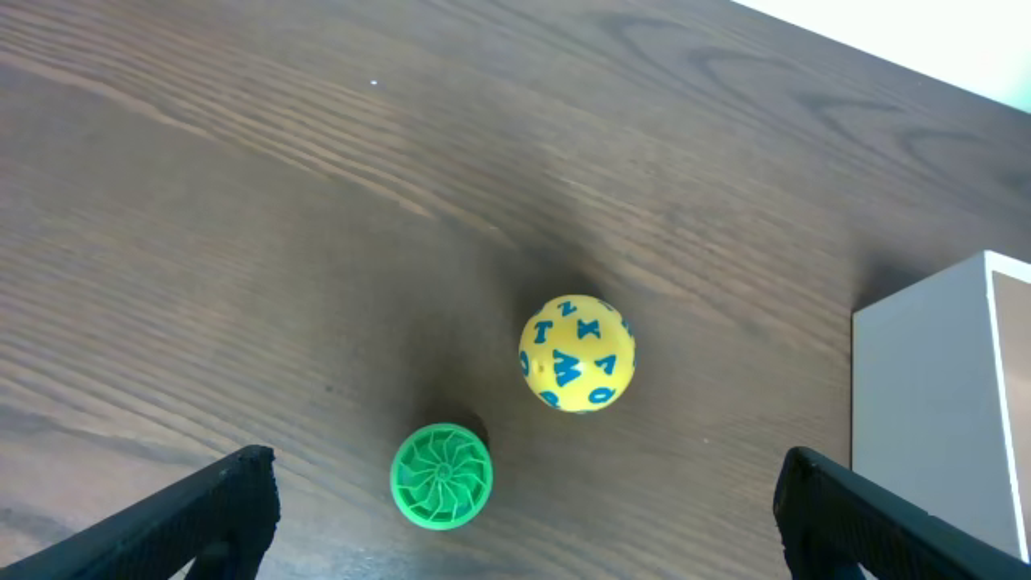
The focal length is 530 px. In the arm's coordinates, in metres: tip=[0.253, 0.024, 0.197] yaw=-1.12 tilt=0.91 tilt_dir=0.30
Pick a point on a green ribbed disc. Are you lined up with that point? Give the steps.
Green ribbed disc: pixel (442, 472)
Where the gripper would land, going straight down: (447, 514)
Offset right in the picture: about -0.004 m
Offset up in the picture: about 0.020 m
Picture right, in the arm's axes = (cos(yaw), sin(yaw)) = (cos(-1.12), sin(-1.12)) = (0.436, -0.900)
Picture up, in the arm's axes = (-sin(yaw), cos(yaw)) = (0.900, 0.436)
Move = offset right * picture right + offset up * picture up = -0.004 * (0.436, -0.900) + 0.020 * (0.900, 0.436) = (0.016, 0.012) m
New position = tip + move = (0.253, 0.024) + (0.016, 0.012) = (0.269, 0.036) m
Distance to move = sqrt(0.016^2 + 0.012^2) = 0.02000 m
Lined up (within 0.02 m)? 0.02000 >= 0.02, so no
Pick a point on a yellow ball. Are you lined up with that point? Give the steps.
Yellow ball: pixel (577, 345)
Where the gripper would land, going straight down: (447, 514)
Offset right in the picture: about 0.058 m
Offset up in the picture: about 0.079 m
Picture right, in the arm's axes = (cos(yaw), sin(yaw)) = (cos(-1.12), sin(-1.12)) = (0.436, -0.900)
Picture up, in the arm's axes = (-sin(yaw), cos(yaw)) = (0.900, 0.436)
Move = offset right * picture right + offset up * picture up = 0.058 * (0.436, -0.900) + 0.079 * (0.900, 0.436) = (0.096, -0.018) m
New position = tip + move = (0.253, 0.024) + (0.096, -0.018) = (0.349, 0.006) m
Distance to move = sqrt(0.096^2 + (-0.018)^2) = 0.098 m
Lined up (within 0.02 m)? 0.098 >= 0.02, so no
